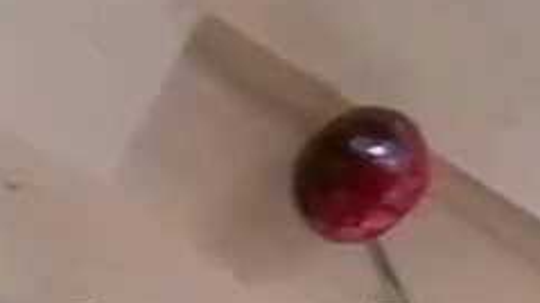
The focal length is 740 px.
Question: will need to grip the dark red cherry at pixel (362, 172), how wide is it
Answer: approx. 24 mm

